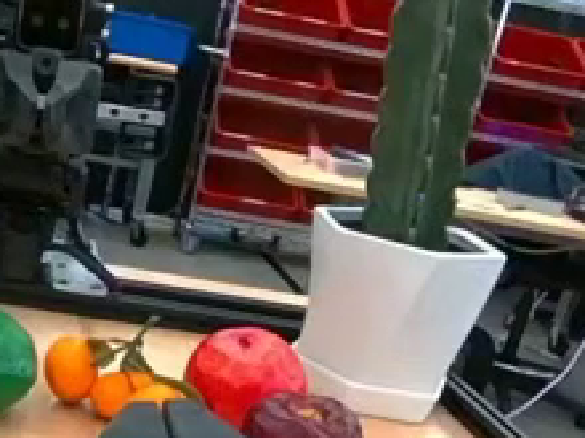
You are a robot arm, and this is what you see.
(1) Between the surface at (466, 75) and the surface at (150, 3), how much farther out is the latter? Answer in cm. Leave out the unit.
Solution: 393
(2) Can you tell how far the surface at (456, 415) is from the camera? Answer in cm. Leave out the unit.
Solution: 73
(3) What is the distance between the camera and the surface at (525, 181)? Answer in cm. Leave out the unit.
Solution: 355
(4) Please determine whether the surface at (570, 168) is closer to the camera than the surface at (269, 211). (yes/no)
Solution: yes
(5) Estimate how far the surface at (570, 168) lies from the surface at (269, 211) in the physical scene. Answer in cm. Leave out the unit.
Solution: 164
